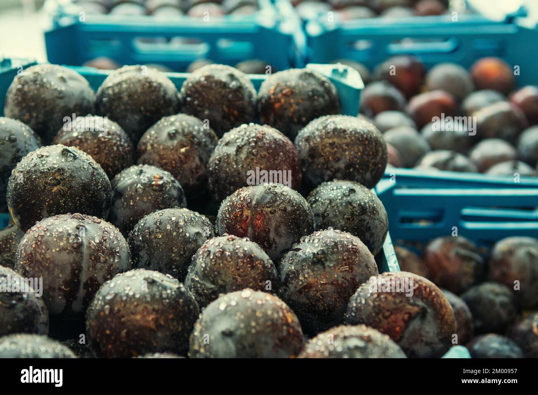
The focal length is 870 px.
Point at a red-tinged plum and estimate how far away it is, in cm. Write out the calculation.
Position in the image: (405, 313)
Opposite edges: (357, 289), (452, 334)
Apparent size = √((452 - 357)² + (334 - 289)²) = 105 px
Actual size ≈ 5.0 cm
Distance from the camera = focal length · actual size / apparent size = 870 · 5.0 / 105 = 41.4 cm
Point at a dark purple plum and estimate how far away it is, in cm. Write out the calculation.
Position in the image: (72, 260)
Opposite edges: (22, 276), (125, 239)
Apparent size = √((125 - 22)² + (276 - 239)²) = 109 px
Actual size ≈ 5.3 cm
Distance from the camera = focal length · actual size / apparent size = 870 · 5.3 / 109 = 42.3 cm
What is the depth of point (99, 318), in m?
0.398
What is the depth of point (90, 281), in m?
0.426
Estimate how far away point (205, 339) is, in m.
0.383
